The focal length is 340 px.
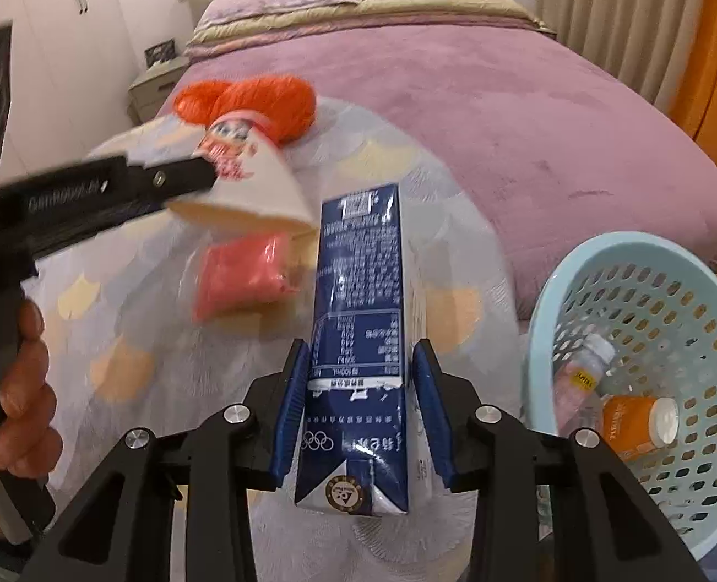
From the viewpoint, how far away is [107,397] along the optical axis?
6.55 inches

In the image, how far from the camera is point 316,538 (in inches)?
5.10

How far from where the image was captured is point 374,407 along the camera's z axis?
0.101 meters

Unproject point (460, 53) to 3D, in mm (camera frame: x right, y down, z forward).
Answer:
(340, -790, 897)

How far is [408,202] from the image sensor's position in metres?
0.227

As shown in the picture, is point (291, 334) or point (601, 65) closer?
point (291, 334)

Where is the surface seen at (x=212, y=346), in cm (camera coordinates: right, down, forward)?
(-8.5, 3.3, 18.5)

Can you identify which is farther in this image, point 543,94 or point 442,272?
point 543,94

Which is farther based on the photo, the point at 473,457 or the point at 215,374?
the point at 215,374

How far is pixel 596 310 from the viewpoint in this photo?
279 mm

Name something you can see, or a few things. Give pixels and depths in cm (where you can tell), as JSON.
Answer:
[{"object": "light blue perforated basket", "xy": [705, 297]}, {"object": "white cap", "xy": [665, 423]}, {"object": "dark blue carton", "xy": [358, 297], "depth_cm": 12.2}, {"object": "round table", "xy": [419, 544], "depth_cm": 12.4}, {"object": "purple cover", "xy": [502, 104], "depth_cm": 66.8}]

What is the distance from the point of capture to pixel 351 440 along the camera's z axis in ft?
0.320

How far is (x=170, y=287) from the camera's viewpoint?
0.209 metres

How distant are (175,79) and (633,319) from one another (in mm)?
2219

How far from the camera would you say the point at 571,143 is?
1.881 feet

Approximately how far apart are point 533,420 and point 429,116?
2.158 feet

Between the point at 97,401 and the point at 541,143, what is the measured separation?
30.57 inches

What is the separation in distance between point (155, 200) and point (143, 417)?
0.125 meters
